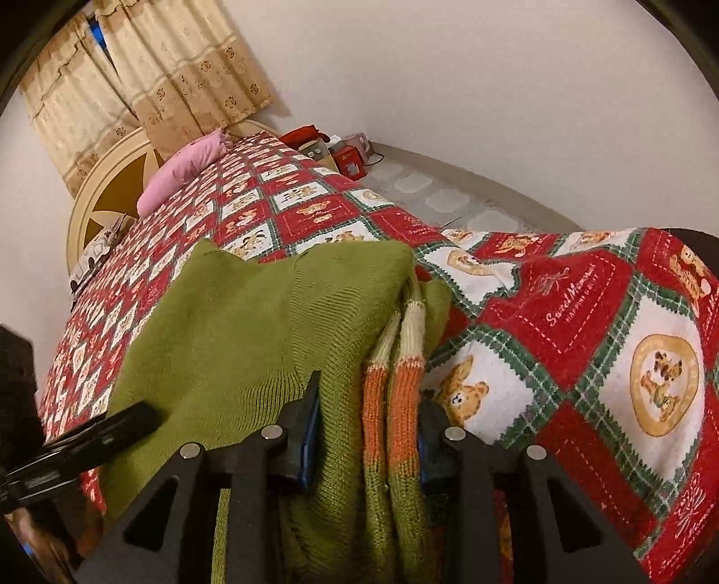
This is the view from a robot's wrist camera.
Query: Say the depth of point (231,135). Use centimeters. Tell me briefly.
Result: Its depth is about 127.1 centimeters.
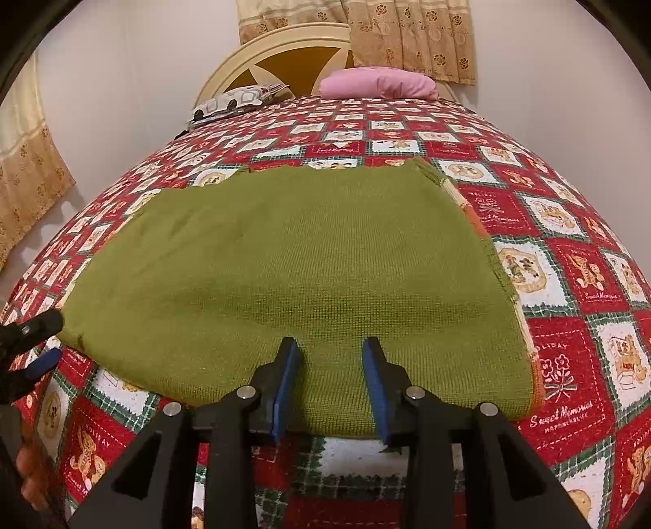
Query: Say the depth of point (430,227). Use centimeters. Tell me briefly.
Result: Its depth is about 15.9 centimeters.
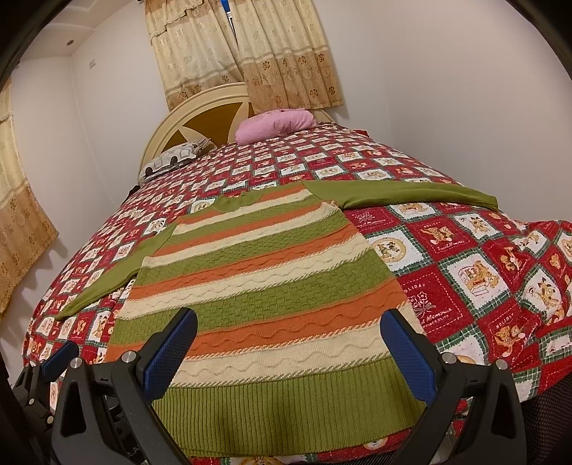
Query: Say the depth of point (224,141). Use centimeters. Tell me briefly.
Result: Its depth is about 163.1 centimeters.
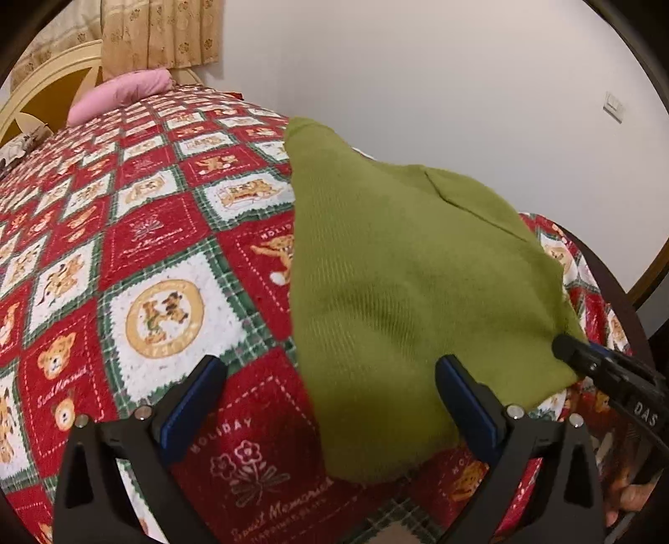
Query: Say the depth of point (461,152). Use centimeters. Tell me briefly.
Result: Its depth is about 85.9 centimeters.
